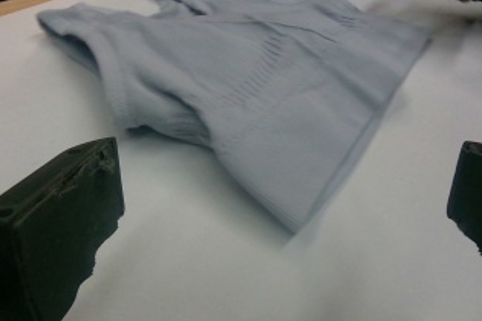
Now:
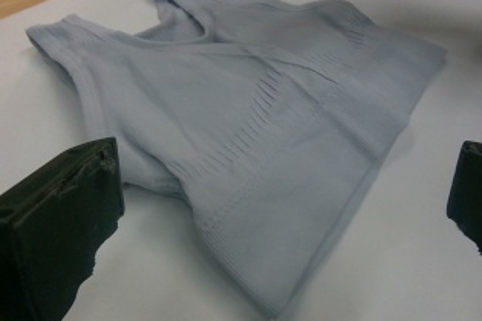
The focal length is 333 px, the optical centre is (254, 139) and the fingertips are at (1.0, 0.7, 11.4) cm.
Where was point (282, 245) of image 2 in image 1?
[297, 170]
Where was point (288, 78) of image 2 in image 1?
[291, 38]
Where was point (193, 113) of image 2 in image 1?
[204, 64]
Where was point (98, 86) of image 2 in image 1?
[112, 43]
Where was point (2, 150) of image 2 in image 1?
[13, 111]
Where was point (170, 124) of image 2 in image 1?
[183, 71]
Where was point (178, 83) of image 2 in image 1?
[188, 41]
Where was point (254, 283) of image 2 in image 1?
[275, 197]
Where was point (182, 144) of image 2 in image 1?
[196, 85]
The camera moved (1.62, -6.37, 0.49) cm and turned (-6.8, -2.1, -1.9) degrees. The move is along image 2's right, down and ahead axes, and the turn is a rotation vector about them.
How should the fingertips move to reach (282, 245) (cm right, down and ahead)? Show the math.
In image 1: (297, 170)
Lens distortion: small
Corrected for the turn = (297, 170) rotated by (6.8, 2.1, 1.9) degrees = (309, 132)
Disparity in y = 132 − 245 = -113 px
Pixels from centre = 132 − 139 = -7 px
Depth = (focal length × move down − pixels from centre × move ahead) ÷ disparity = (333 × (-6.37) − (-7) × 0.49) ÷ (-113) = (-2121.21 − (-3.43)) ÷ (-113) = -2117.78 ÷ (-113) = 18.7 cm
Right of the camera = (x − centre x) × depth ÷ focal length = (282 − 254) × 18.7 ÷ 333 = 1.6 cm
Down from the camera = (y − centre y) × depth ÷ focal length = (245 − 139) × 18.7 ÷ 333 = 6.0 cm
Offset = (right, down, depth) − fingertips = (1.6, 6.0, 18.7) − (1.0, 0.7, 11.4) = (0.6, 5.3, 7.3) cm
Between the fingers? no
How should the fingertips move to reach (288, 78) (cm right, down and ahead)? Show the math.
In image 1: (291, 38)
Lens distortion: small
Corrected for the turn = (291, 38) rotated by (6.8, 2.1, 1.9) degrees = (310, -6)
Disparity in y = -6 − 78 = -84 px
Pixels from centre = -6 − 139 = -145 px
Depth = (focal length × move down − pixels from centre × move ahead) ÷ disparity = (333 × (-6.37) − (-145) × 0.49) ÷ (-84) = (-2121.21 − (-71.05)) ÷ (-84) = -2050.16 ÷ (-84) = 24.4 cm
Right of the camera = (x − centre x) × depth ÷ focal length = (288 − 254) × 24.4 ÷ 333 = 2.5 cm
Down from the camera = (y − centre y) × depth ÷ focal length = (78 − 139) × 24.4 ÷ 333 = -4.5 cm
Offset = (right, down, depth) − fingertips = (2.5, -4.5, 24.4) − (1.0, 0.7, 11.4) = (1.5, -5.2, 13.0) cm
Between the fingers? no
